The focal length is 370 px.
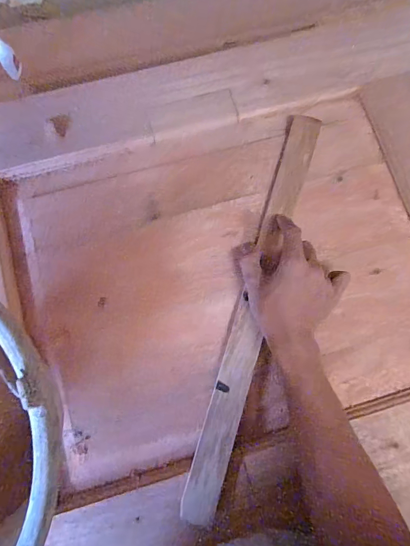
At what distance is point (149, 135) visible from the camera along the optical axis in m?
0.487

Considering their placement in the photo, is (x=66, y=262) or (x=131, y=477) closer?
(x=131, y=477)

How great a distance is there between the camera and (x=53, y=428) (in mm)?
412

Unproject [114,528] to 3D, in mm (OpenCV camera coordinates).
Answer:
(-97, 273, 395)

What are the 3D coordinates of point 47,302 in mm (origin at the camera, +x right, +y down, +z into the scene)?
(-189, 36, 444)

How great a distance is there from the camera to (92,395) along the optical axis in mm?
428

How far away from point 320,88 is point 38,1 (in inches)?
25.28

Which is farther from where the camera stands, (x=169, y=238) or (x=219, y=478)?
(x=169, y=238)

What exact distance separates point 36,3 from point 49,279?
0.668 m

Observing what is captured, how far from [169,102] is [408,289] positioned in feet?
1.278

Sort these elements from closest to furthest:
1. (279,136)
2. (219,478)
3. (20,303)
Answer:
1. (219,478)
2. (20,303)
3. (279,136)

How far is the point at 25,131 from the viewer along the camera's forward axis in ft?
1.561

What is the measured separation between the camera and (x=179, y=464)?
413mm

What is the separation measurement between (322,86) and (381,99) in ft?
0.268

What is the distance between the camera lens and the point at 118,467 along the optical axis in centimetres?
41.4

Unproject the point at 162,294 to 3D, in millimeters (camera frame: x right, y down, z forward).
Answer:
(-52, 26, 455)

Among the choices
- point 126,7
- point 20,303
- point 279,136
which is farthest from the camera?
point 126,7

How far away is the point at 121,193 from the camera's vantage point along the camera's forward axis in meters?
0.477

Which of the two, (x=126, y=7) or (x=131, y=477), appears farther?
(x=126, y=7)

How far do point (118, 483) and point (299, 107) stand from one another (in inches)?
20.25

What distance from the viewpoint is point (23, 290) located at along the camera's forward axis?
44.9 cm

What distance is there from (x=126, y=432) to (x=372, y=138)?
48.7cm

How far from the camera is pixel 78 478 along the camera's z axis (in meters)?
0.404
